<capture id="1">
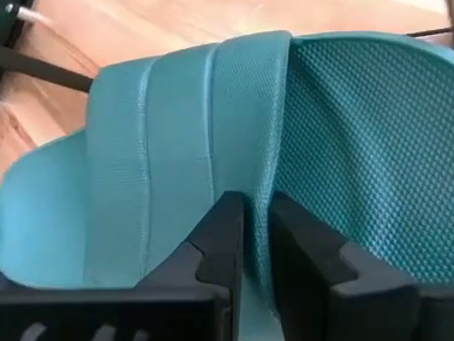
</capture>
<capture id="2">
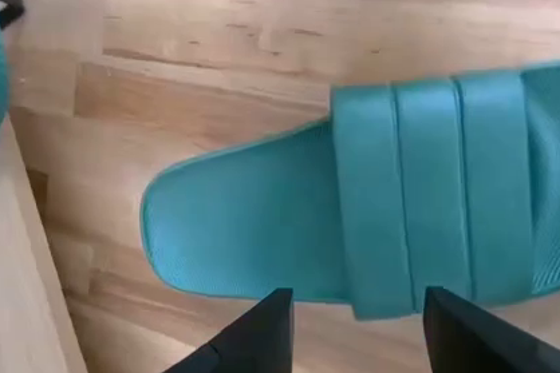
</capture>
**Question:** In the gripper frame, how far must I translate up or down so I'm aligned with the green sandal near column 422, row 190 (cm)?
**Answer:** 1.2 centimeters up

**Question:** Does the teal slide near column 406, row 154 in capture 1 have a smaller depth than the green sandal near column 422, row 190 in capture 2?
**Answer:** yes

